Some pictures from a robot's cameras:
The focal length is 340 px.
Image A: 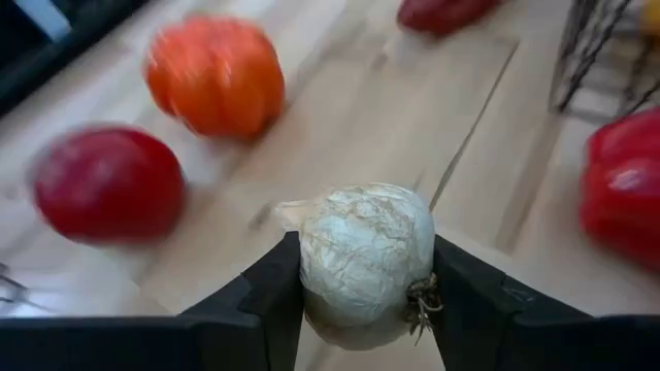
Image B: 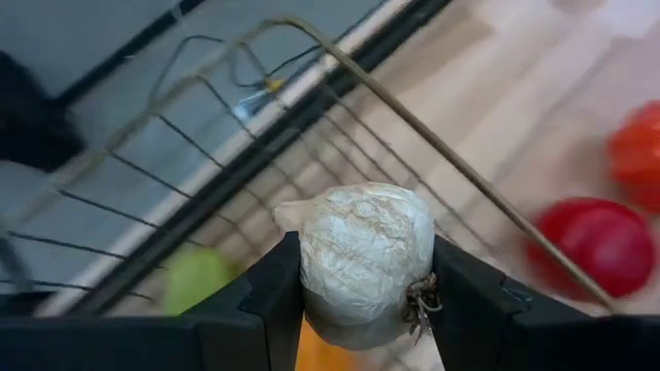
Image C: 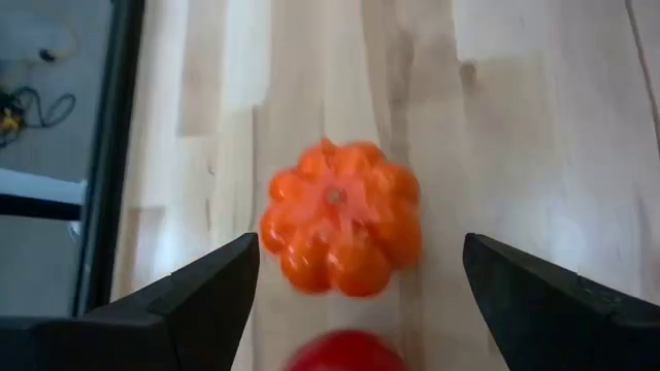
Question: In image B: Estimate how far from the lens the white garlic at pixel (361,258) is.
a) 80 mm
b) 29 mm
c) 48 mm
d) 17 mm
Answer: a) 80 mm

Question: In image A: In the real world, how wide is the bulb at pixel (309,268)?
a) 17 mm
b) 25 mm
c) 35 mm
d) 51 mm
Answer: c) 35 mm

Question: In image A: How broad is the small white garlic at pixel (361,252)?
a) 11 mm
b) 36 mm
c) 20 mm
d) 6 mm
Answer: b) 36 mm

